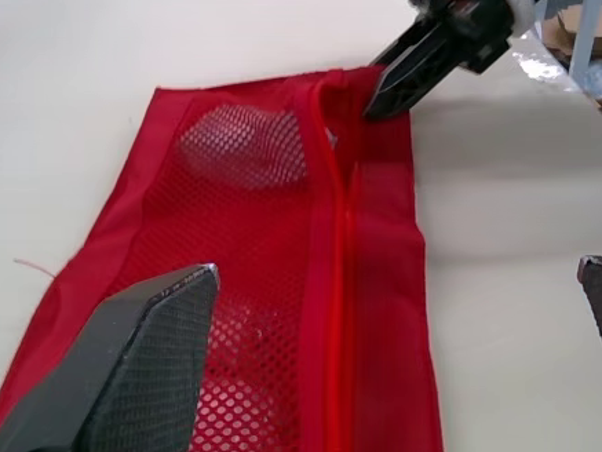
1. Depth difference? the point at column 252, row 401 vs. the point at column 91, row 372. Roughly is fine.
Around 14 centimeters, I think.
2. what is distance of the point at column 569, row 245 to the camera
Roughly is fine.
About 25 centimeters from the camera.
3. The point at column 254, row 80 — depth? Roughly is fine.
Estimated at 39 centimeters.
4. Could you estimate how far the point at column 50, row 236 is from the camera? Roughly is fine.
Somewhere near 29 centimeters.
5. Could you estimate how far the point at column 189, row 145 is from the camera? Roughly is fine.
Approximately 31 centimeters.
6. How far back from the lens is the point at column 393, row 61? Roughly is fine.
Its depth is about 34 centimeters.
